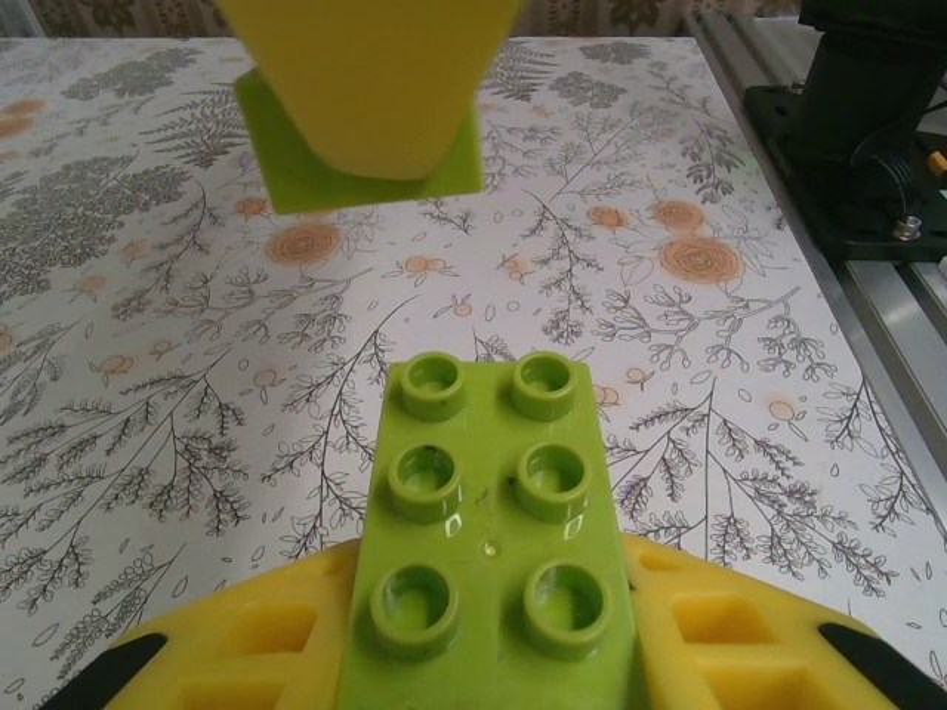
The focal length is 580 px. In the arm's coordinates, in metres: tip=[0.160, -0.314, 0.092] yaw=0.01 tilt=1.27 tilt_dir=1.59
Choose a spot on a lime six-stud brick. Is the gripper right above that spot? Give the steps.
Lime six-stud brick: at (489, 488)
Going straight down, the gripper lands at: (489, 566)
Error right in the picture ≈ 0.001 m
Error up in the picture ≈ -0.003 m
Picture right, in the arm's axes = (cos(yaw), sin(yaw)) = (cos(0.01), sin(0.01)) = (1.000, 0.010)
Picture up, in the arm's axes = (-sin(yaw), cos(yaw)) = (-0.010, 1.000)
Move = error right × picture right + error up × picture up = 0.001 × (1.000, 0.010) + (-0.003) × (-0.010, 1.000) = (0.001, -0.003) m
Target = tip + move = (0.160, -0.314) + (0.001, -0.003) = (0.161, -0.317) m
Distance to move = √(0.001² + (-0.003)²) = 0.003 m
Lined up (within 0.02 m)? 0.003 < 0.02, so yes
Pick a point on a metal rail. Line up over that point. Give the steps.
Metal rail: at (888, 340)
Going straight down, the gripper lands at: (489, 566)
Error right in the picture ≈ 0.166 m
Error up in the picture ≈ 0.132 m
Picture right, in the arm's axes = (cos(yaw), sin(yaw)) = (cos(0.01), sin(0.01)) = (1.000, 0.010)
Picture up, in the arm's axes = (-sin(yaw), cos(yaw)) = (-0.010, 1.000)
Move = error right × picture right + error up × picture up = 0.166 × (1.000, 0.010) + 0.132 × (-0.010, 1.000) = (0.165, 0.134) m
Target = tip + move = (0.160, -0.314) + (0.165, 0.134) = (0.325, -0.180) m
Distance to move = √(0.165² + 0.134²) = 0.213 m
Lined up already (within 0.02 m)? 0.213 ≥ 0.02, so no
